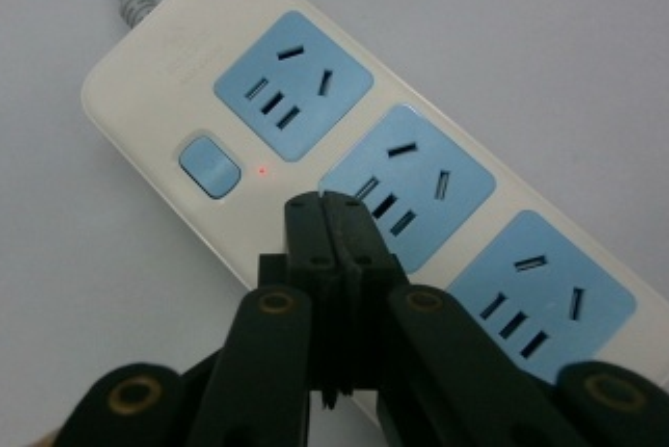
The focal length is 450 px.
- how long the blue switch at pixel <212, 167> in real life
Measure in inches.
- 0.7 inches.
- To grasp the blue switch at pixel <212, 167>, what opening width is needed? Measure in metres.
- 0.012 metres.
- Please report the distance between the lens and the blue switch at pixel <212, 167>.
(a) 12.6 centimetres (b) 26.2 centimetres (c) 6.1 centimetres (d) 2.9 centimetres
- a
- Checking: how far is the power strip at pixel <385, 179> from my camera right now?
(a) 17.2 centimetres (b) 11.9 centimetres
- b
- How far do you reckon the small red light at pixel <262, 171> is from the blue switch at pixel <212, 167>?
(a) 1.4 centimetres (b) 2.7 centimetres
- a
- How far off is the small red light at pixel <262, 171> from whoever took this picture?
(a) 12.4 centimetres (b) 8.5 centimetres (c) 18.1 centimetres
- a
